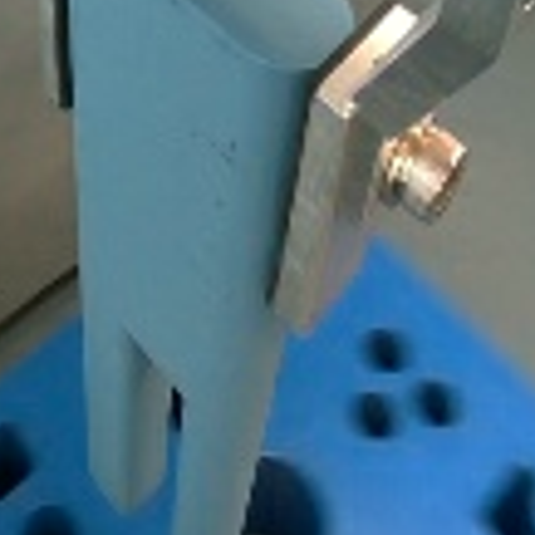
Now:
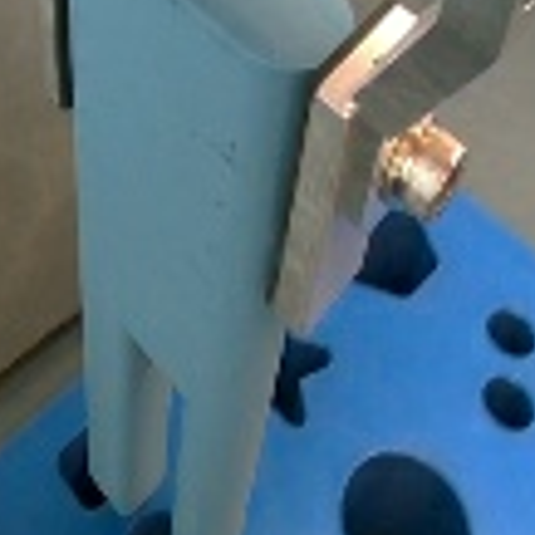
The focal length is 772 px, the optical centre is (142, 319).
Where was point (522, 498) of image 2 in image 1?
[378, 501]
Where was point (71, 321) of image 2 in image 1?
[3, 325]
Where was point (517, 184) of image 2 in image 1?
hidden
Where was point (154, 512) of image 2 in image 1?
[50, 506]
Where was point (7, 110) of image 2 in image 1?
out of view
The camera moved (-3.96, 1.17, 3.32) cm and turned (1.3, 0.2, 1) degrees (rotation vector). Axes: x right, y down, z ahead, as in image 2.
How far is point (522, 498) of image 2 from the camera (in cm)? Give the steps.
Match in image 1: (378, 501)
Lens distortion: small, but non-square pixels can throw off triangulation
Depth ≈ 26.3 cm
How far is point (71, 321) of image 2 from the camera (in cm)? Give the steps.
Match in image 1: (3, 325)
Lens distortion: small
With the camera's turn undone = (3, 325) rotated by (-1.3, -0.2, -1) degrees = (0, 345)
Disparity in x = 0 - 71 = -71 px
Pixels from centre = 0 - 142 = -142 px
Depth = (focal length × move right - pixels from centre × move ahead) / disparity = (772 × (-3.96) - (-142) × 3.32) / (-71) = (-3057.12 - (-471.44)) / (-71) = -2585.68 / (-71) = 36.4 cm
